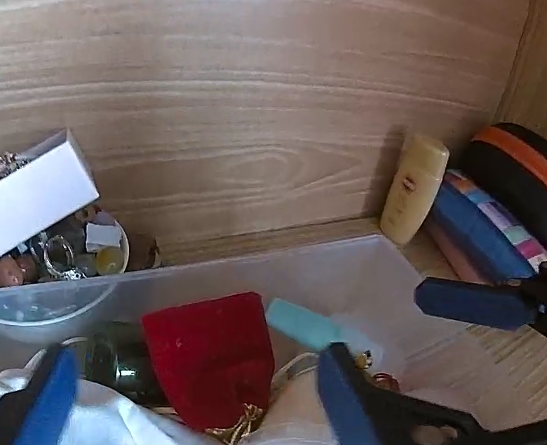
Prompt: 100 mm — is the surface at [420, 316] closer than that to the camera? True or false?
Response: false

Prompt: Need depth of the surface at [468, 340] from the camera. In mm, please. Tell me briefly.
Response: In this image, the depth of the surface at [468, 340] is roughly 214 mm.

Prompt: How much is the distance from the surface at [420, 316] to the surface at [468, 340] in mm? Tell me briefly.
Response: The distance separating the surface at [420, 316] and the surface at [468, 340] is roughly 37 mm.

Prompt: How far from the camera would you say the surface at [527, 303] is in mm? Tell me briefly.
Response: The surface at [527, 303] has a depth from the camera of 163 mm.

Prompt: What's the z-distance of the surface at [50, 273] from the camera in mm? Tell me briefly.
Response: Seen from the camera, the surface at [50, 273] lies at a depth of 200 mm.

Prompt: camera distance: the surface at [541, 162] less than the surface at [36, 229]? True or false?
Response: false

